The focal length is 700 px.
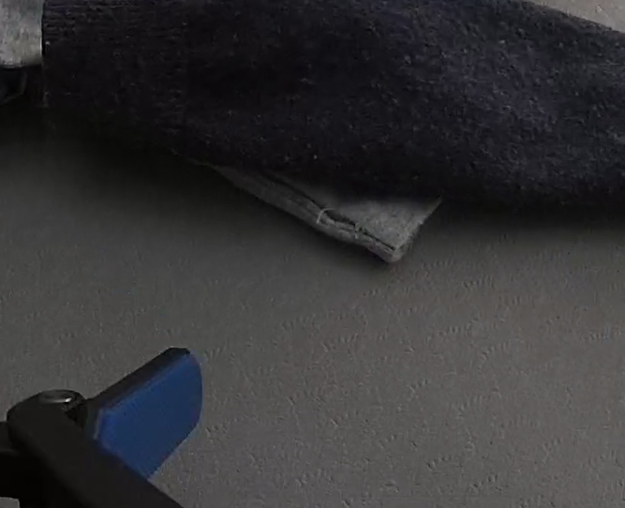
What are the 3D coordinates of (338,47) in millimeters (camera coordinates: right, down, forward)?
(7, -62, 206)

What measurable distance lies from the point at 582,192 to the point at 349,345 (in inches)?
3.59

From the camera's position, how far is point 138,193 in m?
0.237

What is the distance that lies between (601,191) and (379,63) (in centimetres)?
8.5

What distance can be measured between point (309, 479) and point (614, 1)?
267 mm

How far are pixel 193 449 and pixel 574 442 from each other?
10.8 cm

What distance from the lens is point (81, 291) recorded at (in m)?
0.215

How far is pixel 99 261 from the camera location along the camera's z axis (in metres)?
0.221

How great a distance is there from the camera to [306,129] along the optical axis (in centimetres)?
21.0

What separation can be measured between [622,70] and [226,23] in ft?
0.463

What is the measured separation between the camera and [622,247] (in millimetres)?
224

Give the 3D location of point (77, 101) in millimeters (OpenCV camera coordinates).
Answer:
(-75, -46, 208)

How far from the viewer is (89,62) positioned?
0.203 meters

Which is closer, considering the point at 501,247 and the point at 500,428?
the point at 500,428

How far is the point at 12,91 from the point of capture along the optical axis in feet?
0.834

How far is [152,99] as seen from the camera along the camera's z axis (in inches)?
8.25

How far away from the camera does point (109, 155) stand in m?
0.246

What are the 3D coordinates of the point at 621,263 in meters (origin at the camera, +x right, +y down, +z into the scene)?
(0.104, 0.005, 0.221)

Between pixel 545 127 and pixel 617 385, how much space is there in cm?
8.8
